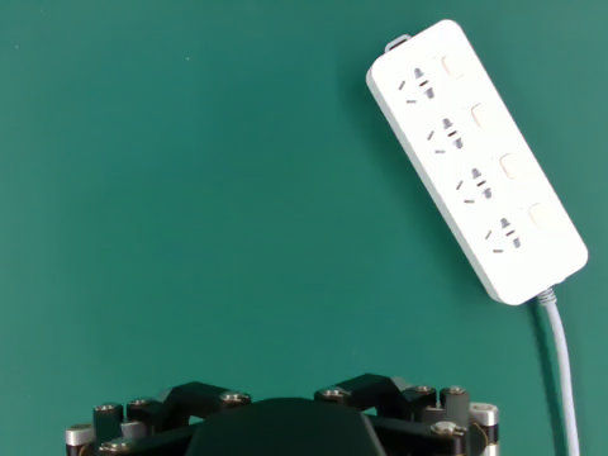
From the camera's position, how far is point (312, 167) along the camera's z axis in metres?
0.447

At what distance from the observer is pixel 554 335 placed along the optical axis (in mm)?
448

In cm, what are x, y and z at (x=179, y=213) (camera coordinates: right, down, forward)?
(-9.7, -1.1, 44.3)

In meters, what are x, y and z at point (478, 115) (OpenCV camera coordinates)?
(0.128, -0.082, 0.426)

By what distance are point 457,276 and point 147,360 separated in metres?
0.252

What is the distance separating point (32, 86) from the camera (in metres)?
0.438

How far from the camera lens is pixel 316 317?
0.448 metres

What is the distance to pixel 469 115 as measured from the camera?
0.426 metres

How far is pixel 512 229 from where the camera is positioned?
428 millimetres

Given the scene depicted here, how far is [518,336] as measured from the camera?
1.495 feet

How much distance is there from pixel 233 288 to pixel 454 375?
187 millimetres

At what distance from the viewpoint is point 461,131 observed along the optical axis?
0.426 meters

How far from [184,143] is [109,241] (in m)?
0.095

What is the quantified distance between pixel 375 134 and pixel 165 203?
172mm

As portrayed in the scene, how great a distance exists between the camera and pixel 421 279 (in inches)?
17.79

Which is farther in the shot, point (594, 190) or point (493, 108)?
point (594, 190)

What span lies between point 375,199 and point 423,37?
124 mm

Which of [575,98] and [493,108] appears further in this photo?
[575,98]

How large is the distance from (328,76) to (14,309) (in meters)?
0.303

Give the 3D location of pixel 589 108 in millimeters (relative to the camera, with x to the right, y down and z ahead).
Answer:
(223, -93, 456)
